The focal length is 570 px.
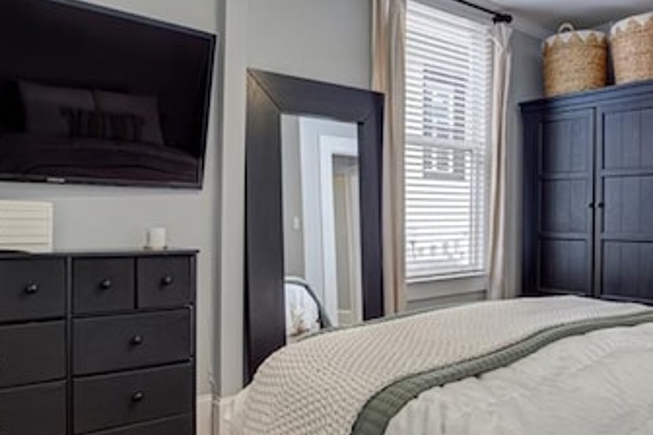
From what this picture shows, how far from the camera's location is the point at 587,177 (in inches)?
148

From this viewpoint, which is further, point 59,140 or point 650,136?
point 650,136

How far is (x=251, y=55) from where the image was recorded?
3.07 meters

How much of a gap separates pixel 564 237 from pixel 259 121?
2.34 metres

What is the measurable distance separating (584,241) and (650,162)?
0.70 meters

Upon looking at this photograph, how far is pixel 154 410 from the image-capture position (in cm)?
247

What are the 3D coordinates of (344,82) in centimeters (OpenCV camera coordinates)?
(13, -80, 337)

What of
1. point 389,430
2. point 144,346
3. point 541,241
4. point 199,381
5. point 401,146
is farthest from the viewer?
point 541,241

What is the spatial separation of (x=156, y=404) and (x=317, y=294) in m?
1.02

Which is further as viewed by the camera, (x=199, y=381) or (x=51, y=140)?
(x=199, y=381)

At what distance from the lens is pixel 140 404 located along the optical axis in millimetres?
2436

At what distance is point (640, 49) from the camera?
3449 millimetres

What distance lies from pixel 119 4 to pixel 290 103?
91cm

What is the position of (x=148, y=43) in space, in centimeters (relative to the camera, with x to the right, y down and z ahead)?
(-77, -77, 265)

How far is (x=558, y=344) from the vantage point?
1508mm

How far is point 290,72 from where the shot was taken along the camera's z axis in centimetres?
319

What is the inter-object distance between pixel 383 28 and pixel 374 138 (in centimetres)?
68

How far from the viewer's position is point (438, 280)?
3768 millimetres

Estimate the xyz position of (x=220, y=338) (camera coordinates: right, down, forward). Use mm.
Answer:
(-514, 612, 2932)

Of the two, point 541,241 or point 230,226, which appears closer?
point 230,226

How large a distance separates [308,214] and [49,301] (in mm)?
1346

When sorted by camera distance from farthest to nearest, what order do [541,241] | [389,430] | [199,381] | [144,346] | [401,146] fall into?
[541,241] > [401,146] > [199,381] > [144,346] > [389,430]

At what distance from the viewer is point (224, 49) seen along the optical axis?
2946 millimetres
